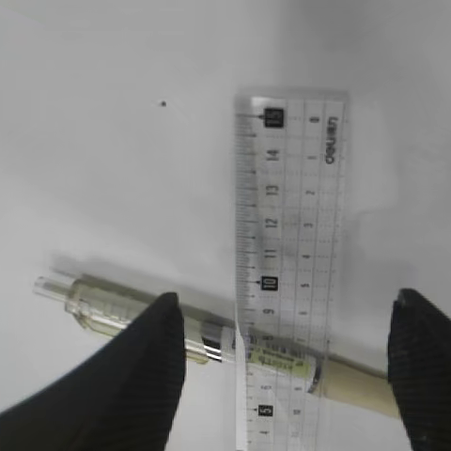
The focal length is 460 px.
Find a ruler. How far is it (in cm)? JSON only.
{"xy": [291, 136], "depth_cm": 12.3}
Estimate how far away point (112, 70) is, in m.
0.118
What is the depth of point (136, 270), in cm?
15.1
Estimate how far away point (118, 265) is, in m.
0.151
